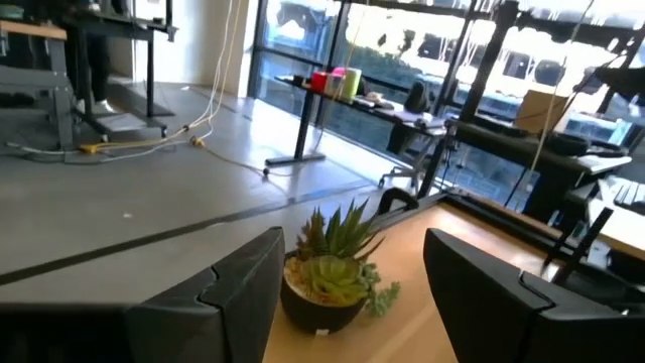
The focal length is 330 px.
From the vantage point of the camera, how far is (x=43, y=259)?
143.2cm

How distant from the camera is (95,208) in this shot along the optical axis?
1849 millimetres

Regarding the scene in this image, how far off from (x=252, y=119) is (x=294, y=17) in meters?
1.736

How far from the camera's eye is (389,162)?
3.739 metres

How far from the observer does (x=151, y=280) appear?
1460 mm

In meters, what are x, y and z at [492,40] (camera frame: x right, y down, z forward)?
(0.558, -0.481, 1.081)

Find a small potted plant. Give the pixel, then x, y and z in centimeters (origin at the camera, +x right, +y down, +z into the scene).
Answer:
(333, 277), at (0.8, 9.4, 33.1)

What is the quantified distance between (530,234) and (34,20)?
297.0 centimetres

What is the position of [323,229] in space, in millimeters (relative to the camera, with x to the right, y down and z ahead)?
(-3, 51, 375)

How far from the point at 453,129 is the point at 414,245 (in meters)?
0.704

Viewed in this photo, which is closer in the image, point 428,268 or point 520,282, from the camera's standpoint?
point 520,282

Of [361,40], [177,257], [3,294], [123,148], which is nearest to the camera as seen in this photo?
[3,294]

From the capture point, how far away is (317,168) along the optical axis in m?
3.222

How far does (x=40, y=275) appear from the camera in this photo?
1.351m

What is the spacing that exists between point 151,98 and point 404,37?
2697 mm

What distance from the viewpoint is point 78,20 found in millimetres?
2382

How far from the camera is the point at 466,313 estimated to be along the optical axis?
79mm

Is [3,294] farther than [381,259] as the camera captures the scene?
Yes
